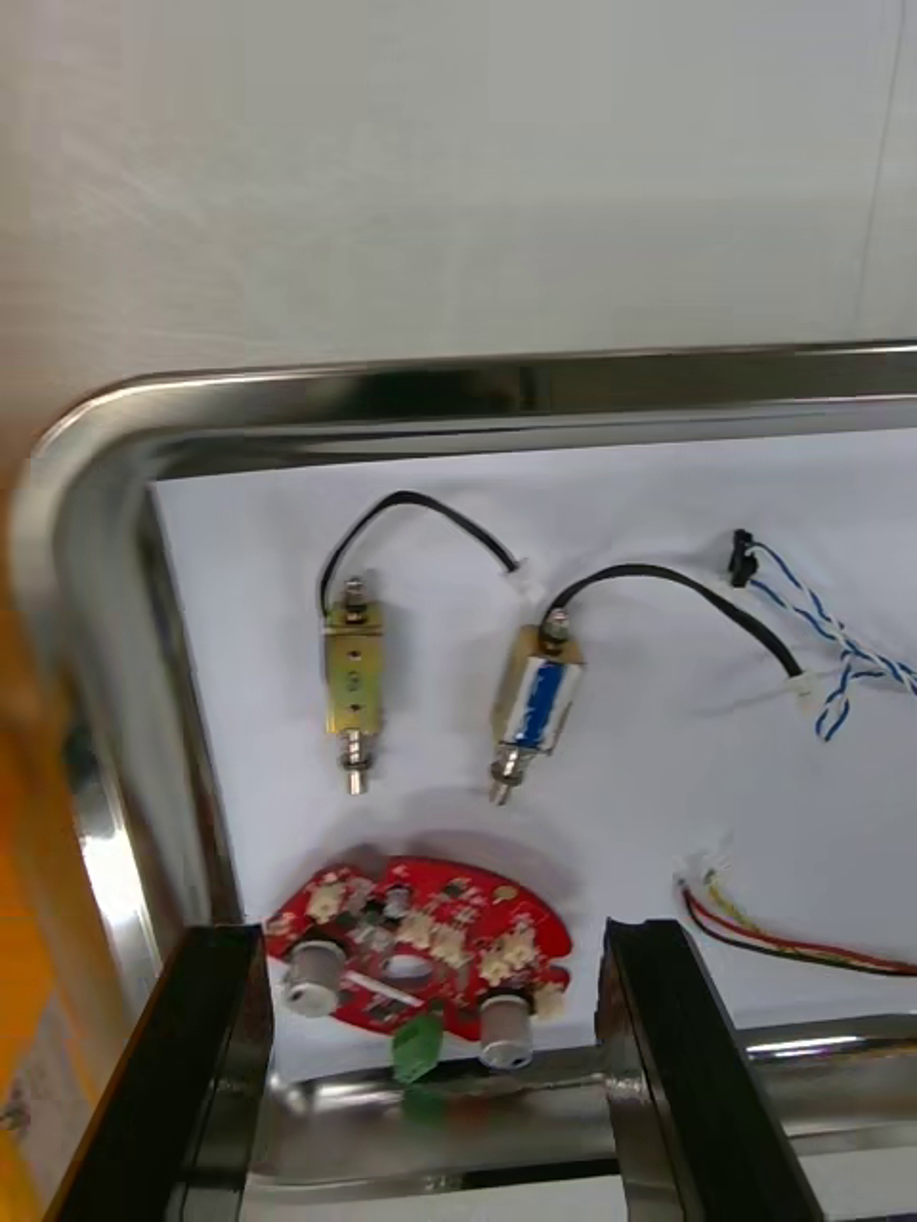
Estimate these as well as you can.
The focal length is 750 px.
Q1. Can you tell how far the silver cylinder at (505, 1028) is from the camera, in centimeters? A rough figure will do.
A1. 22 centimeters.

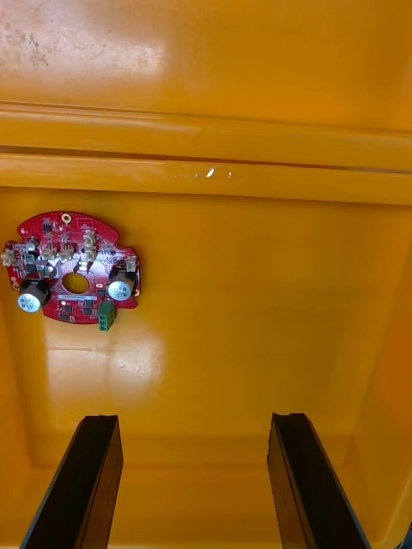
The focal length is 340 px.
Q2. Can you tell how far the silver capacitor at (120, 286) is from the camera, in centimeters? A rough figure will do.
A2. 22 centimeters.

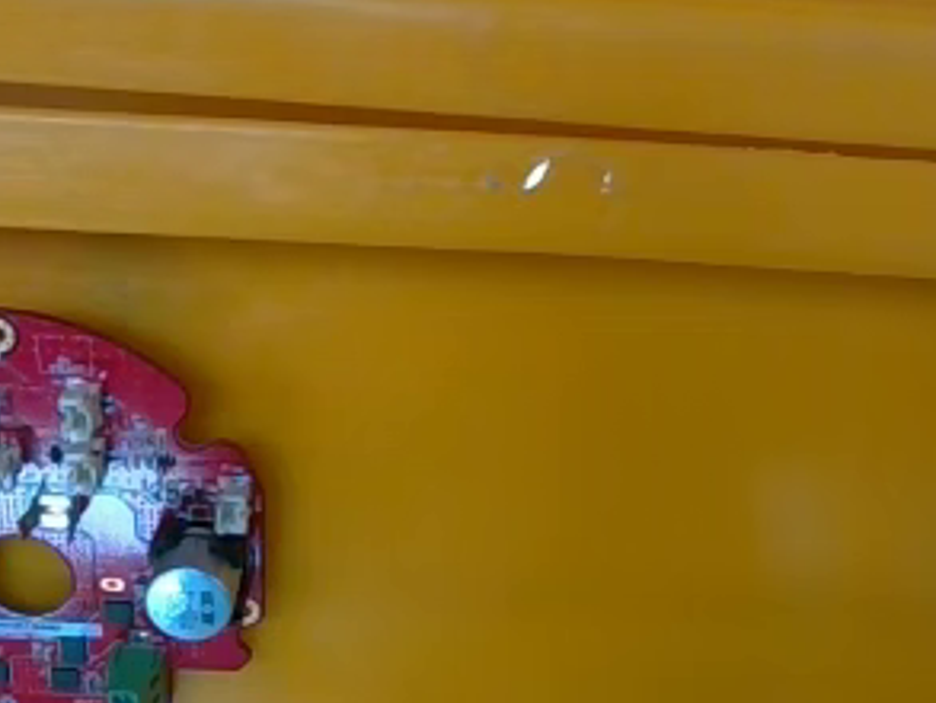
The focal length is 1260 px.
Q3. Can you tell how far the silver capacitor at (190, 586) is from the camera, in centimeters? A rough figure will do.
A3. 22 centimeters.

